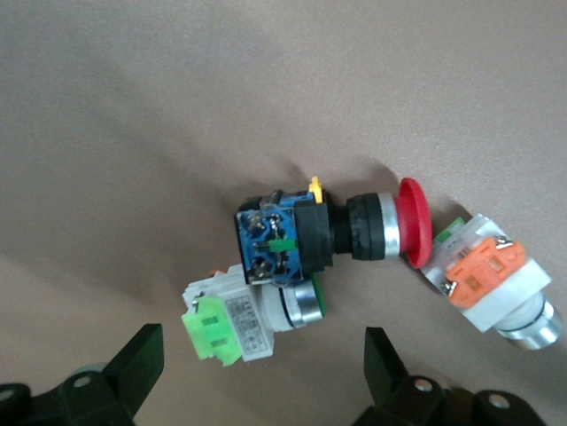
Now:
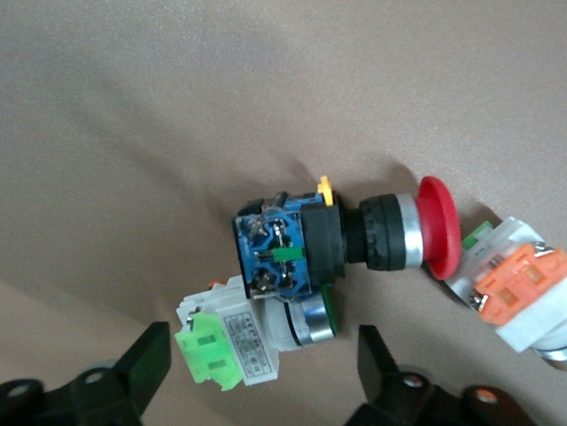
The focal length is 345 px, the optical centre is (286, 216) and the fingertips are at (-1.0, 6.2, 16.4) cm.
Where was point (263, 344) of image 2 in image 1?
[260, 324]
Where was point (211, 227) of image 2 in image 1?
[214, 220]
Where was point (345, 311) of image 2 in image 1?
[333, 296]
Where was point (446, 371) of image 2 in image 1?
[423, 351]
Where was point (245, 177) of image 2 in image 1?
[245, 176]
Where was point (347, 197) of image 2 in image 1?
[336, 195]
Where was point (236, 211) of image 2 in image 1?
[236, 207]
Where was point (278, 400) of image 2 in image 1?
[273, 376]
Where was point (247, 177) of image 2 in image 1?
[246, 176]
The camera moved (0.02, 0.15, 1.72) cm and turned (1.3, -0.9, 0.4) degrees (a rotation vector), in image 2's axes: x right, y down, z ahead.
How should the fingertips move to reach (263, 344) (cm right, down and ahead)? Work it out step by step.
Same point in image 1: (260, 324)
Lens distortion: small
Corrected for the turn = (260, 324) rotated by (-1.3, 0.9, -0.4) degrees = (266, 333)
Disparity in y = 333 − 344 = -11 px
Pixels from centre = 333 − 216 = 117 px
Depth = (focal length × move down − pixels from centre × move ahead) ÷ disparity = (345 × 0.15 − 117 × 1.72) ÷ (-11) = (51.75 − 201.24) ÷ (-11) = -149.49 ÷ (-11) = 13.6 cm
Right of the camera = (x − centre x) × depth ÷ focal length = (263 − 286) × 13.6 ÷ 345 = -0.9 cm
Down from the camera = (y − centre y) × depth ÷ focal length = (344 − 216) × 13.6 ÷ 345 = 5.0 cm
Offset = (right, down, depth) − fingertips = (-0.9, 5.0, 13.6) − (-1.0, 6.2, 16.4) = (0.1, -1.2, -2.8) cm
If I closed now, would that point be between the fingertips? maybe
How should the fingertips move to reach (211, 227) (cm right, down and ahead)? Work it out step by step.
Same point in image 1: (214, 220)
Lens distortion: small
Corrected for the turn = (214, 220) rotated by (-1.3, 0.9, -0.4) degrees = (220, 228)
Disparity in x = 220 − 211 = 9 px, too small to triangulate
Depth ≈ 15.1 cm
Right of the camera = (x − centre x) × depth ÷ focal length = (211 − 286) × 15.1 ÷ 345 = -3.3 cm
Down from the camera = (y − centre y) × depth ÷ focal length = (227 − 216) × 15.1 ÷ 345 = 0.5 cm
Offset = (right, down, depth) − fingertips = (-3.3, 0.5, 15.1) − (-1.0, 6.2, 16.4) = (-2.3, -5.7, -1.3) cm
If I closed now, would that point be between the fingertips? no
